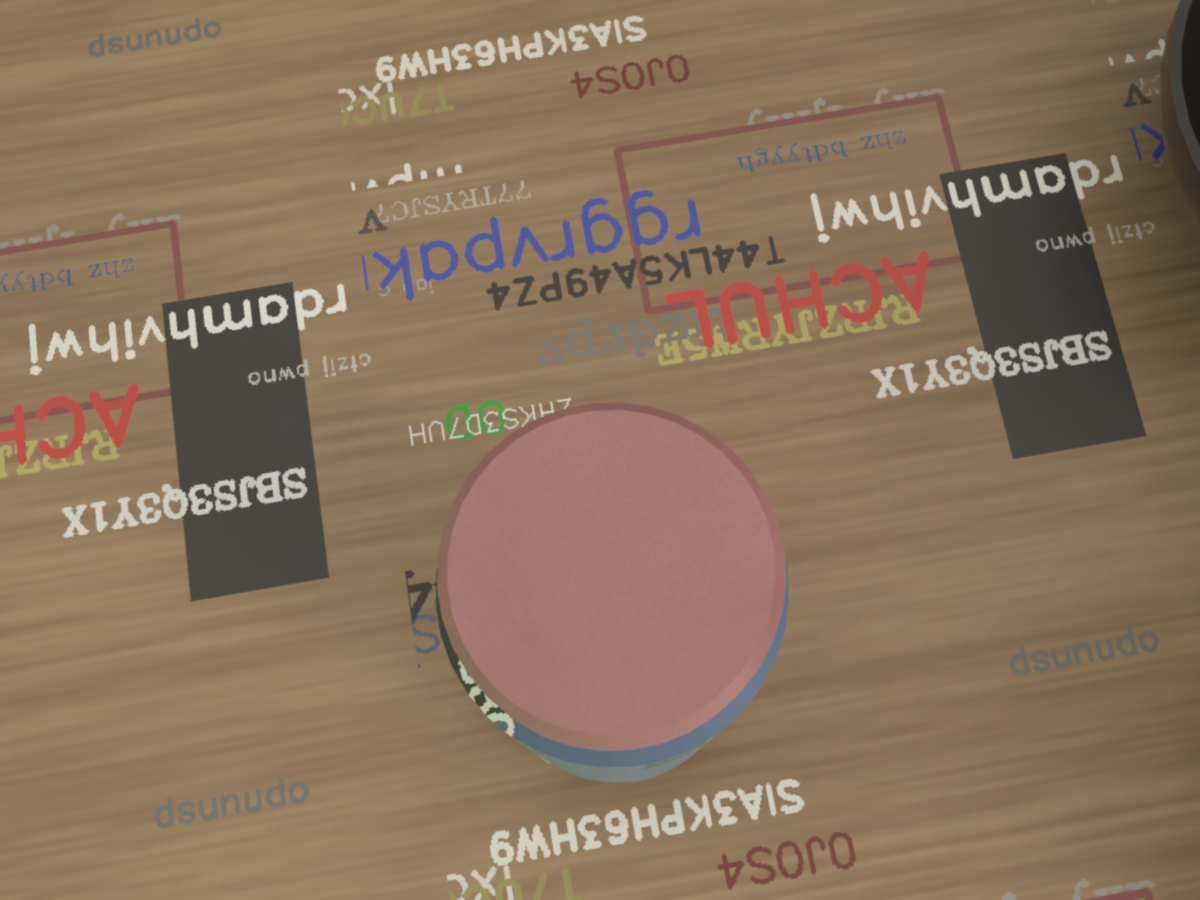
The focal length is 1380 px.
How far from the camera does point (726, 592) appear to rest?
23.4 centimetres

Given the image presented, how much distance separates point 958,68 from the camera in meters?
0.427

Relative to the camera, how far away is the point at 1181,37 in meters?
0.370

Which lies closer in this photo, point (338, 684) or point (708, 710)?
point (708, 710)

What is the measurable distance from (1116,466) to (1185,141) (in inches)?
3.61

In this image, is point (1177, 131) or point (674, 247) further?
point (674, 247)

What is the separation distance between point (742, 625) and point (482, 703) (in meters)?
0.051

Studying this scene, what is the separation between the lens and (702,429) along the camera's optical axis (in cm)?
24.3

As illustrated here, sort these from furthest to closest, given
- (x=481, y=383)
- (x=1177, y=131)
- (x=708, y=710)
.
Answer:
(x=481, y=383) → (x=1177, y=131) → (x=708, y=710)

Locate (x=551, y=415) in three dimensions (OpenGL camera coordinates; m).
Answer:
(-0.009, 0.006, -0.244)

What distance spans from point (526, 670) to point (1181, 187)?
0.251m

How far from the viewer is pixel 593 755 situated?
245mm

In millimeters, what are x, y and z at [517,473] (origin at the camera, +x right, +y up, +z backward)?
(-14, -4, -239)

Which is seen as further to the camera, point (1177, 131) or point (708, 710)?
point (1177, 131)

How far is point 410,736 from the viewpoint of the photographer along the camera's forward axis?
0.378m

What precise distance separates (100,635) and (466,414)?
4.72 inches

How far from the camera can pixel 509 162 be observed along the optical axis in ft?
1.383

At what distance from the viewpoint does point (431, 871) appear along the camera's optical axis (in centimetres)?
36.9

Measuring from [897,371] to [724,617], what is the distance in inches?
7.46

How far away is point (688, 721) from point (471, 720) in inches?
6.32

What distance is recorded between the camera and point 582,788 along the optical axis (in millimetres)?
374

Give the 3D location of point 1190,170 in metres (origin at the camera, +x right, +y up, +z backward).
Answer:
(0.156, 0.074, -0.365)

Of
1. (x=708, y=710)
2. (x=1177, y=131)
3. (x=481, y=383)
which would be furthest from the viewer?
(x=481, y=383)
